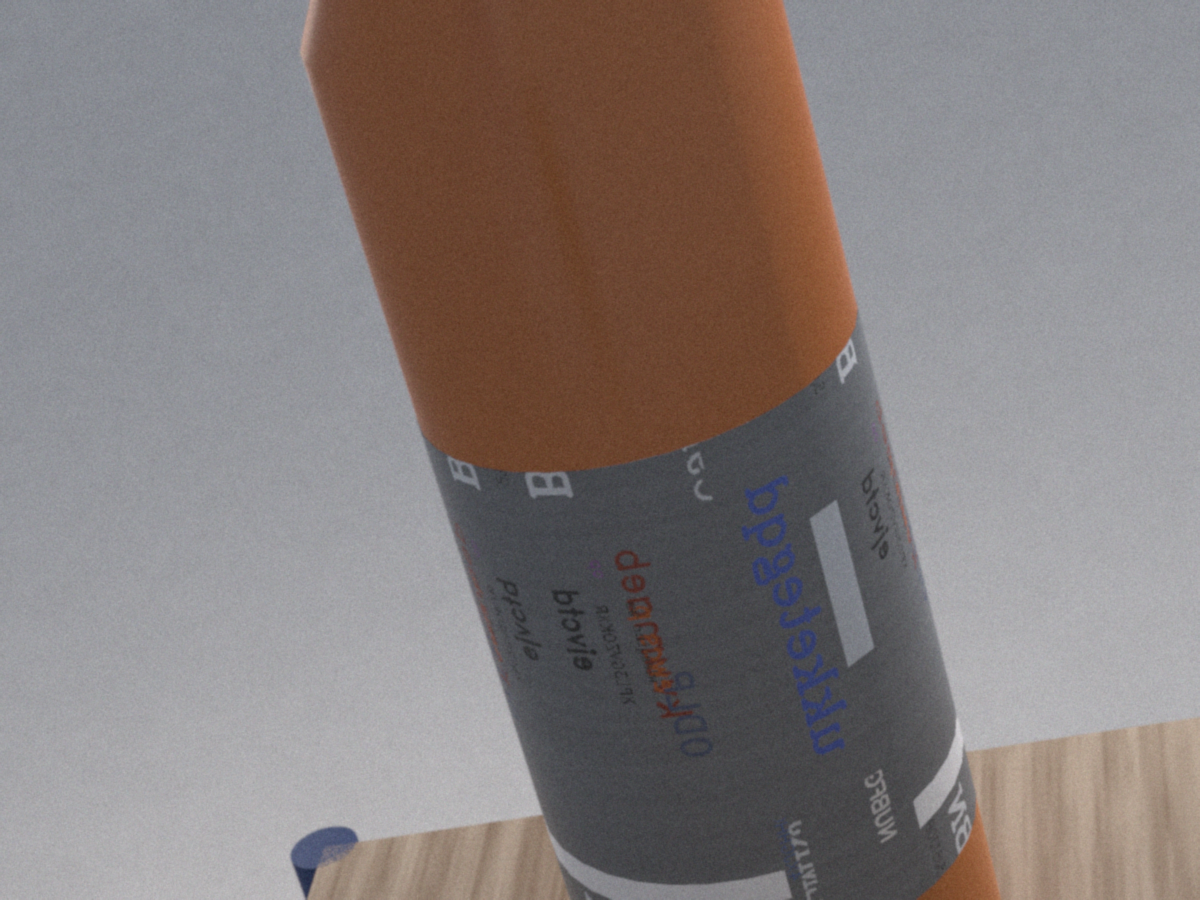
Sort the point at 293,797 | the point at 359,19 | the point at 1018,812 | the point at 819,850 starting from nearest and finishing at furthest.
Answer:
the point at 359,19
the point at 819,850
the point at 1018,812
the point at 293,797

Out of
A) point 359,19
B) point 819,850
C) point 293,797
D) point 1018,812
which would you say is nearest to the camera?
point 359,19

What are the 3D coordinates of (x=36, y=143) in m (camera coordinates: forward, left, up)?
(2.330, 0.414, 0.225)

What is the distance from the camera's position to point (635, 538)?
0.584 m

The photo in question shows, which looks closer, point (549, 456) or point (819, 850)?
point (549, 456)

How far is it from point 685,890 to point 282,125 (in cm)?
165.3

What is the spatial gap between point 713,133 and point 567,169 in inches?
1.08

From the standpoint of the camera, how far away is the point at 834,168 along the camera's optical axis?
1911mm

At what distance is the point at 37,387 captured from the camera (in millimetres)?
1928

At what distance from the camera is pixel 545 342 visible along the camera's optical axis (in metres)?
0.566

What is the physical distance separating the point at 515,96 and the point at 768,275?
61mm

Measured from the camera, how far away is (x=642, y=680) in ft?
1.965

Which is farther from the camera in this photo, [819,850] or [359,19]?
[819,850]

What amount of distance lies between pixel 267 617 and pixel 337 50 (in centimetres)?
105.2

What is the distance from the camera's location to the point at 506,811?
1382 mm

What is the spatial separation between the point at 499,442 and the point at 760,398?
0.049 metres

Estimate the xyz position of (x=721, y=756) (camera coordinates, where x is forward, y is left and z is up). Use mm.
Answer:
(605, -23, -58)

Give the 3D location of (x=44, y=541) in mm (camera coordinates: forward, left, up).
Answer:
(1737, 304, -50)

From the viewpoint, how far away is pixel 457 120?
0.548 meters

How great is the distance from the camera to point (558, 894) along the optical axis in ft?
2.420

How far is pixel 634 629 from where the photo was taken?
593 mm

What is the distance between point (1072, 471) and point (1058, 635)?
145 millimetres
